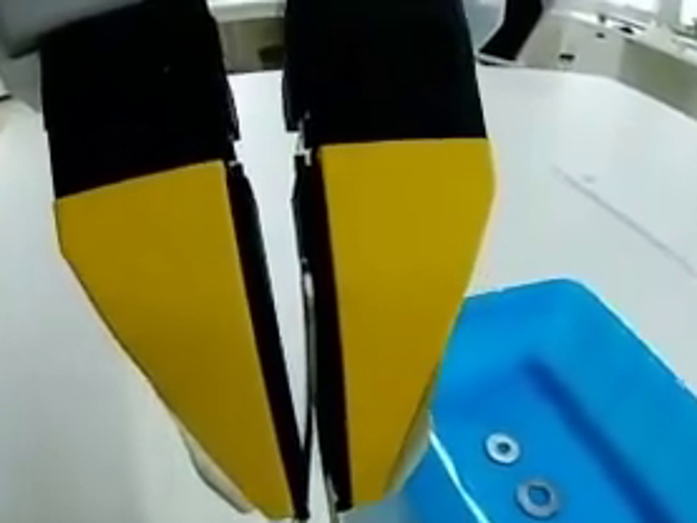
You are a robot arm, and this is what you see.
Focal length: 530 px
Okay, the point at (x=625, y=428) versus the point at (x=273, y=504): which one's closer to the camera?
the point at (x=273, y=504)
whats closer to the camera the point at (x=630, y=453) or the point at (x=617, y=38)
the point at (x=630, y=453)
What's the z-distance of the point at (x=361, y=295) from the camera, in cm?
6.1 cm
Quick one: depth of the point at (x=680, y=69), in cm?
248.8 cm
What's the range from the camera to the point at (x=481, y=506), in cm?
19.4 cm
